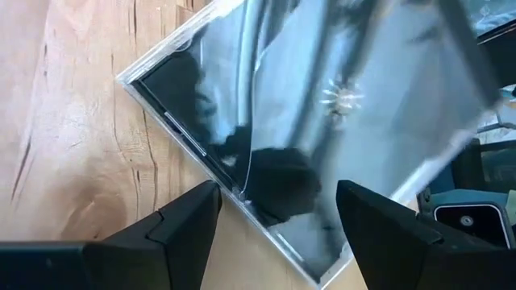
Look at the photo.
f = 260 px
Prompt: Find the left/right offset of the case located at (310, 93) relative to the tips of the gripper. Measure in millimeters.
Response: 14 mm to the right, roughly.

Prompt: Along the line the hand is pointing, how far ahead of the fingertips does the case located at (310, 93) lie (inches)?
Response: Something like 1.1 in.

